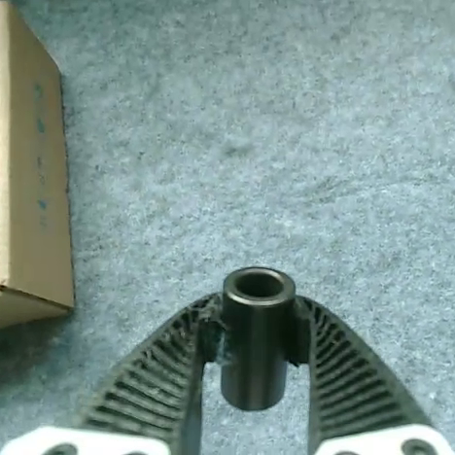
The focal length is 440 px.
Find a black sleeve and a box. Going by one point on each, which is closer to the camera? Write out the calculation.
Black sleeve: at (255, 348), depth ≈ 11.3 cm
Box: at (33, 182), depth ≈ 20.2 cm
Comparison: 11.3 < 20.2
Closer: black sleeve
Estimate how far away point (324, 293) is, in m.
0.210
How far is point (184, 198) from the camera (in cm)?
23.1
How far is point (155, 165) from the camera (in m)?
0.239
